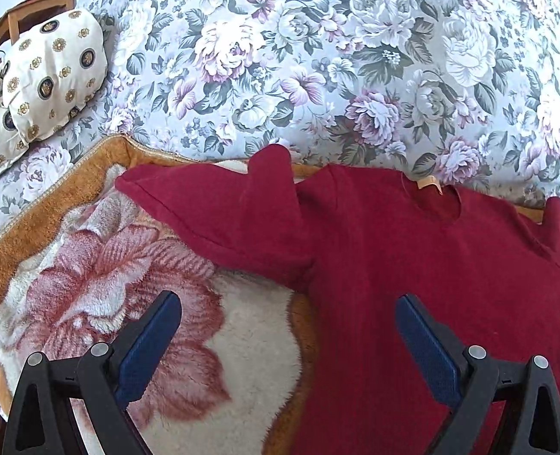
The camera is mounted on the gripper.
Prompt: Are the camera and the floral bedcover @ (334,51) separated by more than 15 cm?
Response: yes

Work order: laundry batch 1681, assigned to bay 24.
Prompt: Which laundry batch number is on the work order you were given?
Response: Batch 1681

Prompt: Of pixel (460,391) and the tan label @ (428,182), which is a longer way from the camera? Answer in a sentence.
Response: The tan label @ (428,182) lies farther out.

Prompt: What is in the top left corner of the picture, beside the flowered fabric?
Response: A cream patterned cushion

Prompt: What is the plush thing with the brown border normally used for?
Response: It is normally used to keep someone warm, such as on a bed.

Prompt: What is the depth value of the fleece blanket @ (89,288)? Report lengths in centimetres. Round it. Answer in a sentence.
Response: I'd say 22 cm.

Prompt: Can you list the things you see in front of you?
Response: I see a dark red long-sleeved top, a plush blanket with a large flower, a flowered fabric, a patterned cushion and two gripper jaws.

